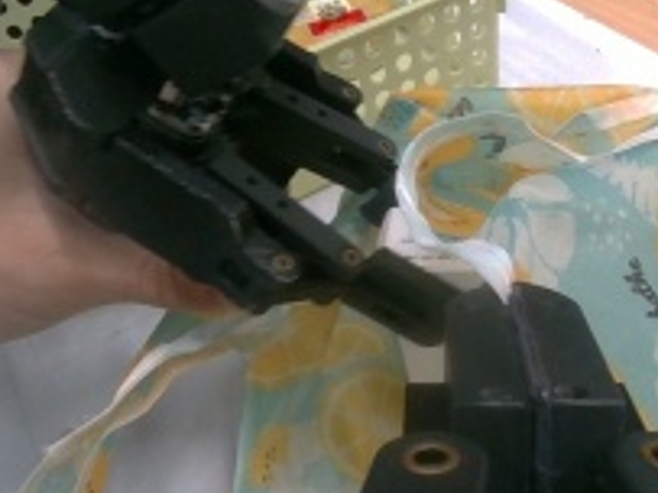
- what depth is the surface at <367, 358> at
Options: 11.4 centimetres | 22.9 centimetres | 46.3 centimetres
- 22.9 centimetres
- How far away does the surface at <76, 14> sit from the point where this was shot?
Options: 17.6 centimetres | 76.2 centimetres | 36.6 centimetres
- 17.6 centimetres
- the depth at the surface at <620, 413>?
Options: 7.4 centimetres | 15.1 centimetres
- 7.4 centimetres
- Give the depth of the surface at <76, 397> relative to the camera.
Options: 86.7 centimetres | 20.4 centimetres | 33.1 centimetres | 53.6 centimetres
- 33.1 centimetres
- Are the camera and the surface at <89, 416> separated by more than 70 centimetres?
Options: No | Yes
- No
